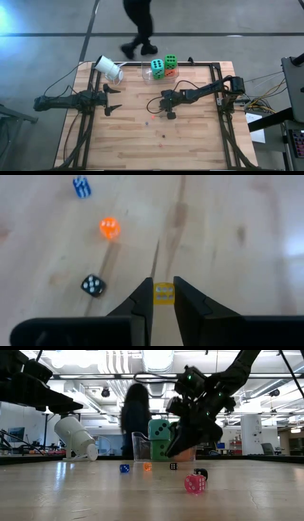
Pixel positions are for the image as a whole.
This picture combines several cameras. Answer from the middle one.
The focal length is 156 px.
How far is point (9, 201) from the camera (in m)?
0.15
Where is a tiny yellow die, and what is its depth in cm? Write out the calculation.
Location: (164, 292)
Edges: (163, 282), (163, 304)
Apparent size = 304 - 282 = 22 px
Actual size ≈ 1.5 cm
Depth = focal length × actual size / apparent size = 156 × 1.5 / 22 = 10.6 cm
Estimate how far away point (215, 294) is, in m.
0.14
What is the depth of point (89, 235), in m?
0.14
